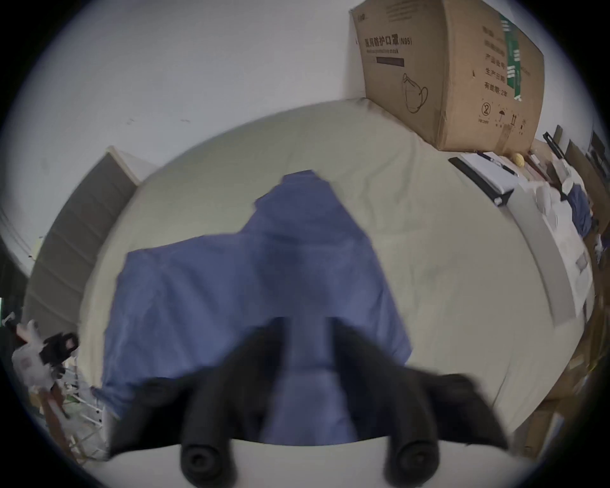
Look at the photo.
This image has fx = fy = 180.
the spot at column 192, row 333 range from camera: 0.206 metres
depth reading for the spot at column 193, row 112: 0.641 metres
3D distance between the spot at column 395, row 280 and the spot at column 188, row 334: 0.294 metres
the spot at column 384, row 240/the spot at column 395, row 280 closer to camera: the spot at column 395, row 280
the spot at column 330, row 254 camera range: 0.226 metres
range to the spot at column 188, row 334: 0.207 metres
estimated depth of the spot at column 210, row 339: 0.197 metres
